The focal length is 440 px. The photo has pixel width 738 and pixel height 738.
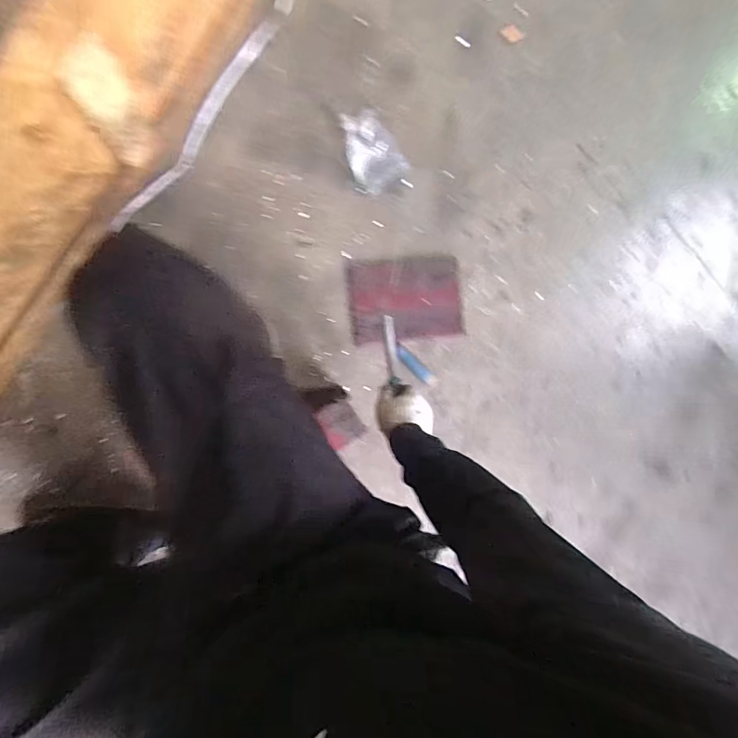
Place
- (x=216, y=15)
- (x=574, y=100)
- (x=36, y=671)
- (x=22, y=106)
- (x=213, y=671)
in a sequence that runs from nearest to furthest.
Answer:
1. (x=213, y=671)
2. (x=36, y=671)
3. (x=22, y=106)
4. (x=216, y=15)
5. (x=574, y=100)

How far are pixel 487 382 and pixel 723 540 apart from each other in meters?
0.59

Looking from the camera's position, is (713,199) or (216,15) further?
(713,199)

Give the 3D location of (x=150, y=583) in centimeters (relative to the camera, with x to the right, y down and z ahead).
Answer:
(-23.4, 23.1, 44.9)

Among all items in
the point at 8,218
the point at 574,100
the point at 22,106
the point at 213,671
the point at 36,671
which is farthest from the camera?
the point at 574,100

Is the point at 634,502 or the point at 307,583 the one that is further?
the point at 634,502

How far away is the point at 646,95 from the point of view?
0.94 m

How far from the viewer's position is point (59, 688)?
387mm

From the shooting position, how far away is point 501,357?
35.59 inches

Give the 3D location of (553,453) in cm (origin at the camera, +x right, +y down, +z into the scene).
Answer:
(38.4, 17.9, 92.3)

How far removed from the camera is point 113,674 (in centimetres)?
40.7

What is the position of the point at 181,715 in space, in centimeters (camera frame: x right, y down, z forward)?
(-13.7, 25.3, 30.2)

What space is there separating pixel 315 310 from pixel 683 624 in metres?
1.01

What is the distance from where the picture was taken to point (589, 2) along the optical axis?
3.022 feet

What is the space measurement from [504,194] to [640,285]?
1.129 ft

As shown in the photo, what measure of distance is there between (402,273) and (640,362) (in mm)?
527

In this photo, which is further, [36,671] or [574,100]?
[574,100]

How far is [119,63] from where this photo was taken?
55.3cm

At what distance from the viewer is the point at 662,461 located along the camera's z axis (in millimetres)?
931

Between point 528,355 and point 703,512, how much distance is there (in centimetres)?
50.2

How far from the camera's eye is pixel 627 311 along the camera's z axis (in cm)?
91.9

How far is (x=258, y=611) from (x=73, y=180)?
61.4cm

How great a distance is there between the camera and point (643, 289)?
93.3 centimetres
